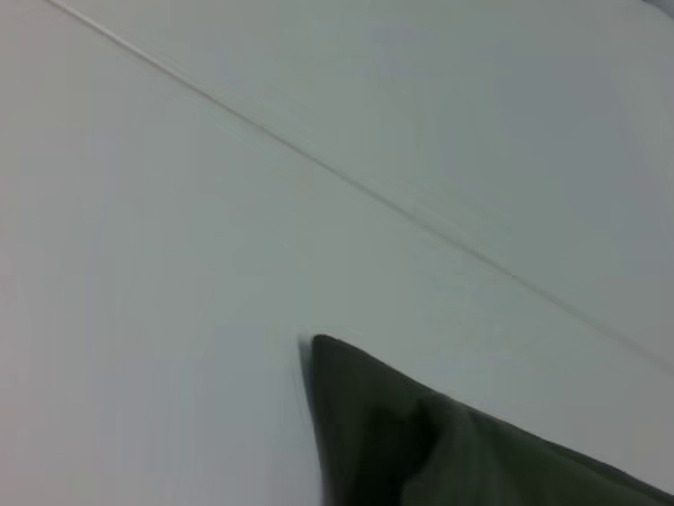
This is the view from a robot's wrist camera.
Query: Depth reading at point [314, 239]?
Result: 0.32m
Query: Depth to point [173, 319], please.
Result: 0.25m
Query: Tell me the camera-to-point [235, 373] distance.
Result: 0.26m
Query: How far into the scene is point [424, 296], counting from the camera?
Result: 0.35m
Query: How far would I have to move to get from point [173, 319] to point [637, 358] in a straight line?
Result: 0.26m
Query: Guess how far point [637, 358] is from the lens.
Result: 0.44m
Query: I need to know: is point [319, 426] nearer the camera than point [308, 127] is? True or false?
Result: true
